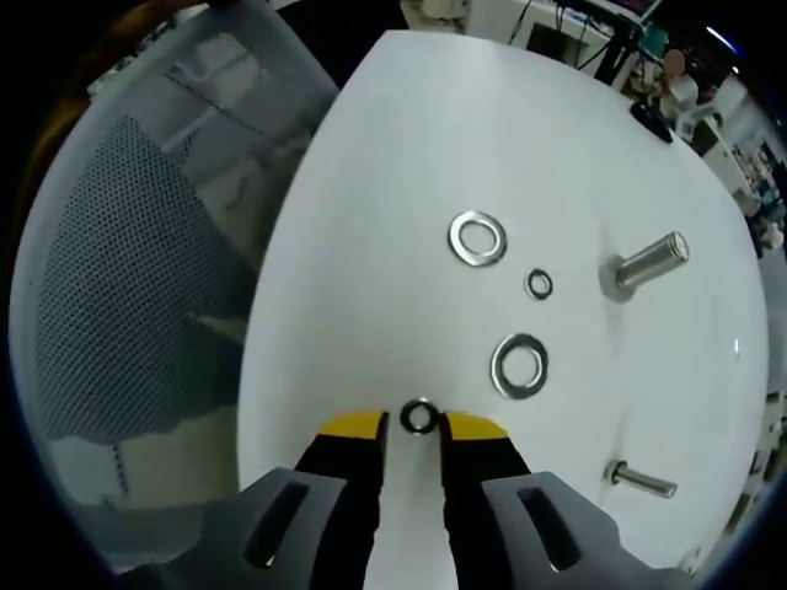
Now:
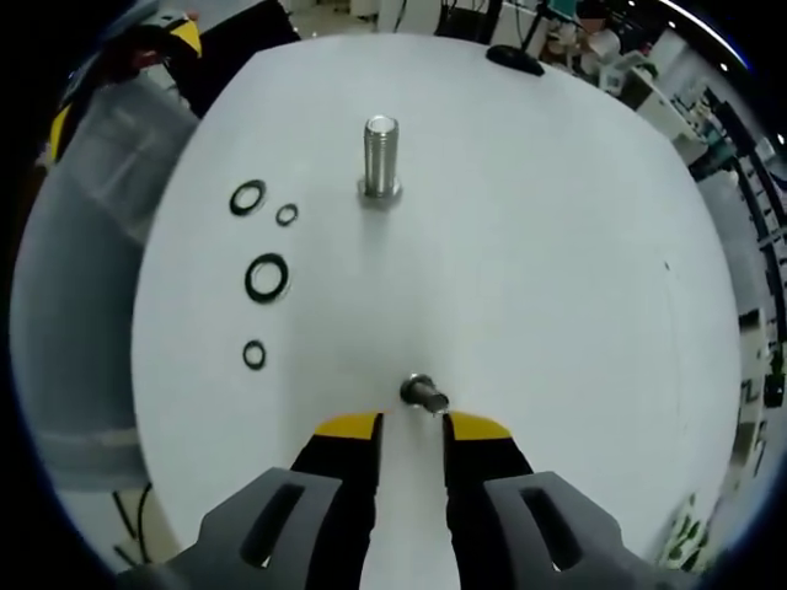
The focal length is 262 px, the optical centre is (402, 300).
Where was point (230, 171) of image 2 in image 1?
[428, 180]
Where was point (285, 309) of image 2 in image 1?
[534, 406]
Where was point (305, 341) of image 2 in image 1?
[548, 440]
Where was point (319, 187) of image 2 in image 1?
[562, 253]
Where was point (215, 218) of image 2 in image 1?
[419, 250]
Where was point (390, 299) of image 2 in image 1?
[615, 397]
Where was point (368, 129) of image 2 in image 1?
[672, 246]
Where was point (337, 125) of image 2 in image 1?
[556, 169]
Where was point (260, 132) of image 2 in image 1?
[457, 135]
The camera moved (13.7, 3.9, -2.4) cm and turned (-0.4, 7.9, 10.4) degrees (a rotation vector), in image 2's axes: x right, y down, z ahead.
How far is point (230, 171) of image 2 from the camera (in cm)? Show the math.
Match in image 1: (428, 180)
Lens distortion: too large to triangulate
Depth by eye ~ 17.8 cm
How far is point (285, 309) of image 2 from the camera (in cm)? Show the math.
Match in image 1: (534, 406)
Lens distortion: too large to triangulate
Depth by eye ~ 15.4 cm
